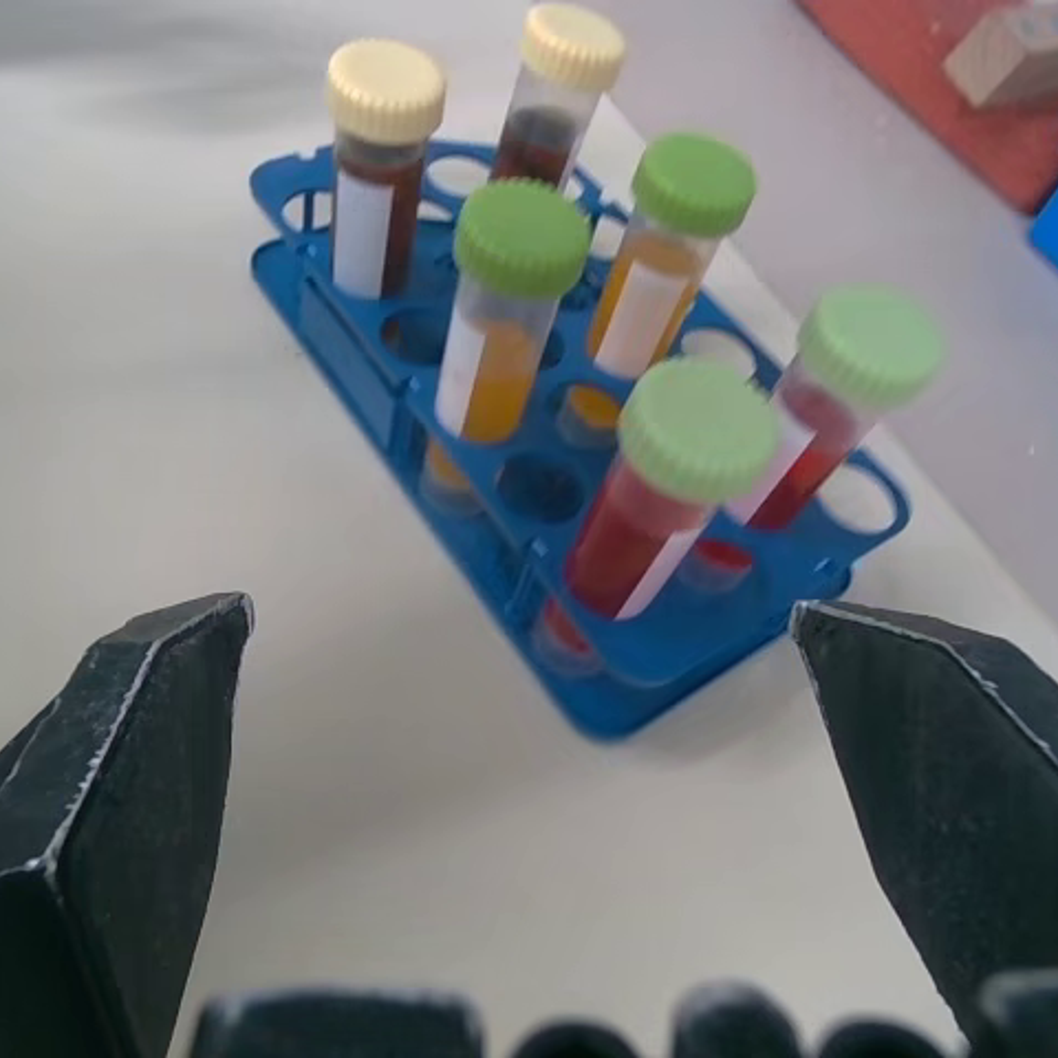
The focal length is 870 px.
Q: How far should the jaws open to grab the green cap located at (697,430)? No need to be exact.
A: 3 centimeters
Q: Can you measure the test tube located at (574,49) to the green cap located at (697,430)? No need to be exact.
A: 14 centimeters
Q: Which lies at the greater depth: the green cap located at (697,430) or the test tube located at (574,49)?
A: The test tube
